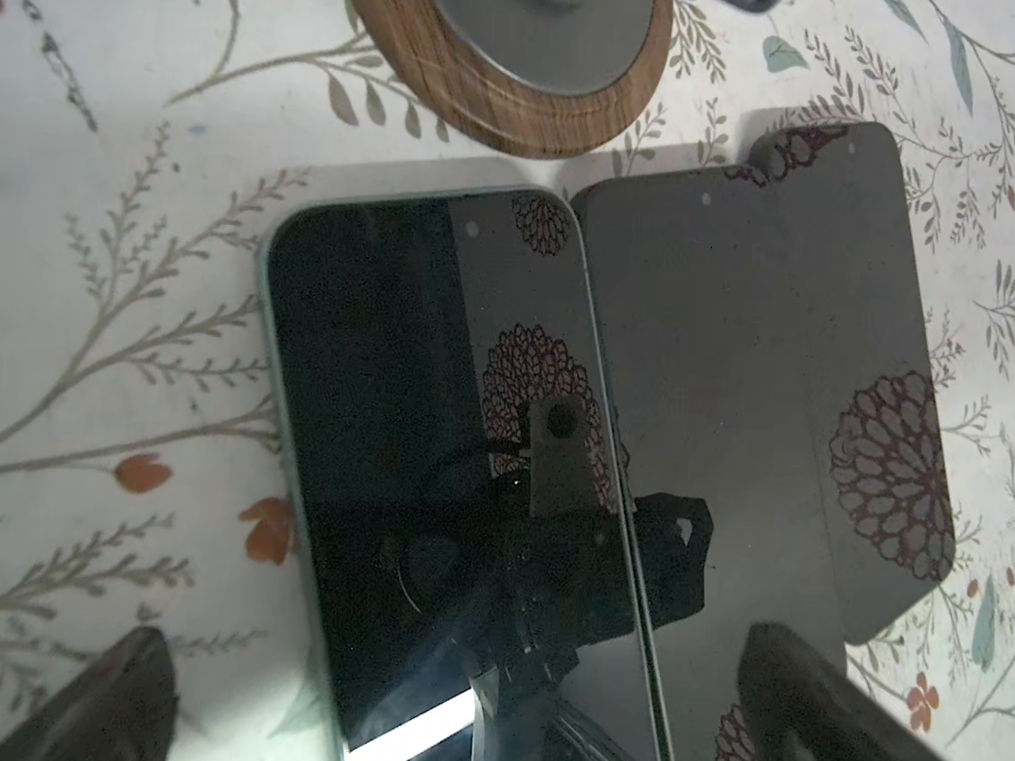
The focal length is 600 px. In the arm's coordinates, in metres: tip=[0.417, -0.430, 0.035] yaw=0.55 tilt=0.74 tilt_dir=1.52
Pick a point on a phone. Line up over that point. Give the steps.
Phone: pixel (472, 525)
Going straight down, the gripper lands at: (407, 620)
Offset right in the picture: about 0.013 m
Offset up in the picture: about 0.014 m
Picture right, in the arm's axes = (cos(yaw), sin(yaw)) = (cos(0.55), sin(0.55)) = (0.853, 0.523)
Picture up, in the arm's axes = (-sin(yaw), cos(yaw)) = (-0.523, 0.853)
Move = offset right * picture right + offset up * picture up = 0.013 * (0.853, 0.523) + 0.014 * (-0.523, 0.853) = (0.004, 0.019) m
Goal = tip + move = (0.417, -0.430) + (0.004, 0.019) = (0.421, -0.411) m
Distance to move = sqrt(0.004^2 + 0.019^2) = 0.019 m
Lined up to begin with (within 0.02 m)? 0.019 < 0.02, so yes
